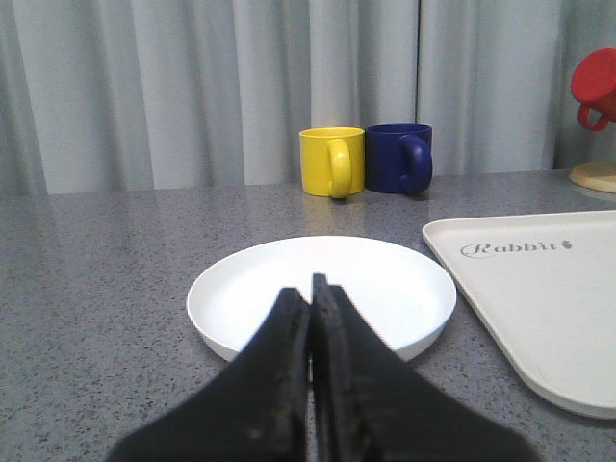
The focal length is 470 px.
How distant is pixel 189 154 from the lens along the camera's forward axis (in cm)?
70.3

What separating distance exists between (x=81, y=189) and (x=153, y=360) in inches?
19.80

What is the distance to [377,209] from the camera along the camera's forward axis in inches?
22.14

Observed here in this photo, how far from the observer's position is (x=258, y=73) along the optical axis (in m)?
0.66

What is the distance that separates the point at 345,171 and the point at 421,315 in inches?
10.80

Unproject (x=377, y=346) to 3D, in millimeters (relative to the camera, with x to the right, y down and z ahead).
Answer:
(13, 25, 87)

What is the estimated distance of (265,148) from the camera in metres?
0.69

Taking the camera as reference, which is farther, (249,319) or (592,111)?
(592,111)

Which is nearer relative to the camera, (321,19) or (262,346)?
(262,346)

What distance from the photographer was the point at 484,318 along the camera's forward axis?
0.30 m

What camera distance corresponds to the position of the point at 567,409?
22.9cm

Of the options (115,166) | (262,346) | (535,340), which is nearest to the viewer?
(262,346)

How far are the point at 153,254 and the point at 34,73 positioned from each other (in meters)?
0.38

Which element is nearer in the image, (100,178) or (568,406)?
(568,406)

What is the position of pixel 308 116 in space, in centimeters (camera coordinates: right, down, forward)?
(-0.1, -13.6, 69.5)

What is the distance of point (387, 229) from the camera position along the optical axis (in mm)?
494

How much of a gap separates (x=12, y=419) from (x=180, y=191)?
0.47m

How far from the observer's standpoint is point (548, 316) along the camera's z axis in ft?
1.03

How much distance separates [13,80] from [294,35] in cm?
40.0

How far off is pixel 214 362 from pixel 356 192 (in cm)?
38.5

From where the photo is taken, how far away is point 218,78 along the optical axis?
68.9 cm

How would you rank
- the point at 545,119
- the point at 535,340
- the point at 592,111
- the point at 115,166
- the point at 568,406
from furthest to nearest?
1. the point at 115,166
2. the point at 545,119
3. the point at 592,111
4. the point at 535,340
5. the point at 568,406

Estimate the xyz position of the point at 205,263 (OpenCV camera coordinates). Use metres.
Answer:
(-0.095, 0.049, 0.434)
